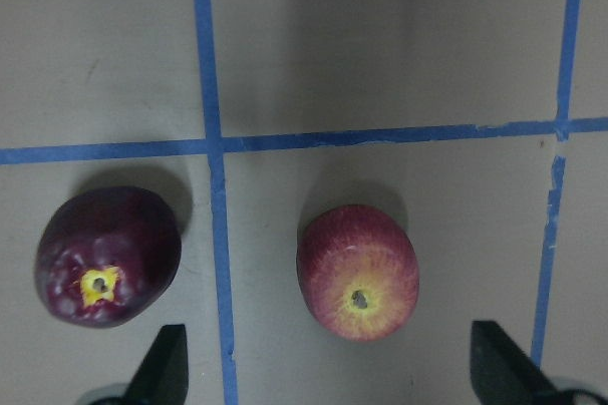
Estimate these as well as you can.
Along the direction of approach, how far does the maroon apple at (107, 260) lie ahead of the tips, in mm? Around 72 mm forward.
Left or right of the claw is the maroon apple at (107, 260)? I'm going with left.
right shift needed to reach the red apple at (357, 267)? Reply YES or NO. YES
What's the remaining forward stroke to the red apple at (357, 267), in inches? The red apple at (357, 267) is 4.0 in ahead.
